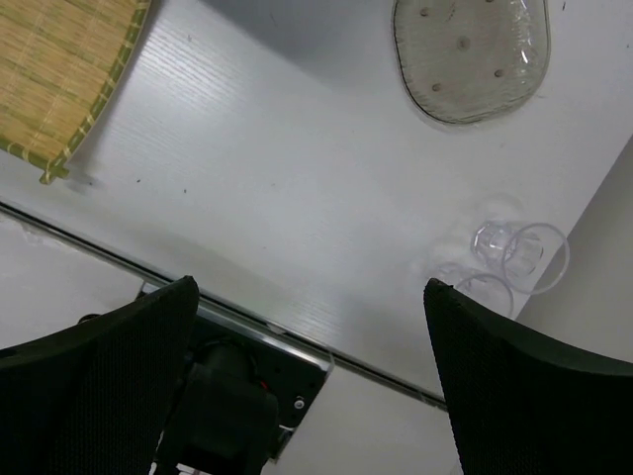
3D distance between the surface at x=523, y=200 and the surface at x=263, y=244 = 26.4 centimeters
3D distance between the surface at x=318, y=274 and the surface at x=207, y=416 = 16.8 centimeters
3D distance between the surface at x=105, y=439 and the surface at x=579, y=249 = 45.2 centimeters
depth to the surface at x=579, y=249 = 40.7 centimeters
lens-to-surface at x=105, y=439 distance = 8.7 centimeters
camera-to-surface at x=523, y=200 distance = 39.1 centimeters
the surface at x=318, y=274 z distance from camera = 38.0 centimeters
